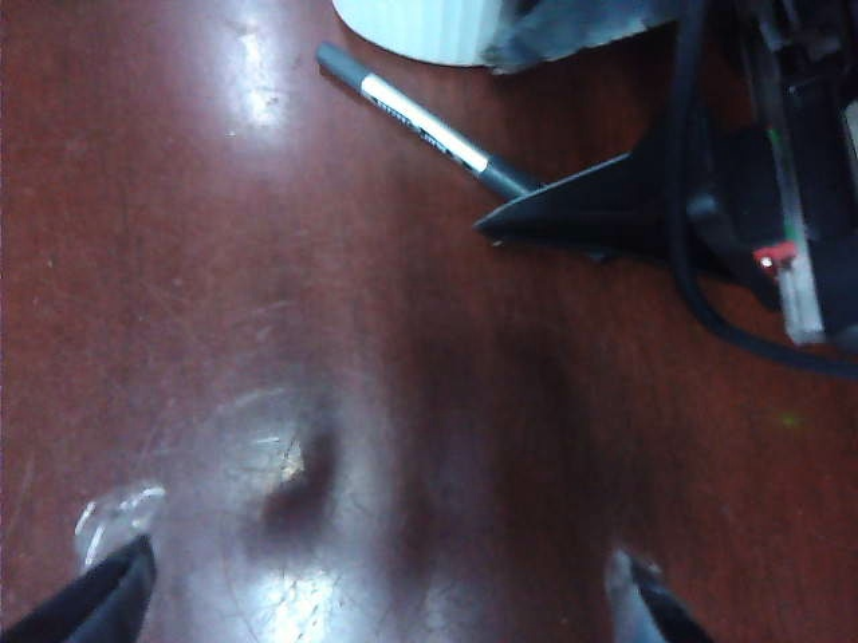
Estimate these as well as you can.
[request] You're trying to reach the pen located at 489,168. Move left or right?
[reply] Right.
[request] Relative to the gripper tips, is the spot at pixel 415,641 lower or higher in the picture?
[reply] Lower.
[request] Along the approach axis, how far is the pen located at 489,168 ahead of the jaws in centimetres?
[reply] Approx. 15.0 centimetres.
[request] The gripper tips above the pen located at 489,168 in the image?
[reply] No.
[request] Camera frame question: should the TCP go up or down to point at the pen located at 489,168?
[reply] Up.
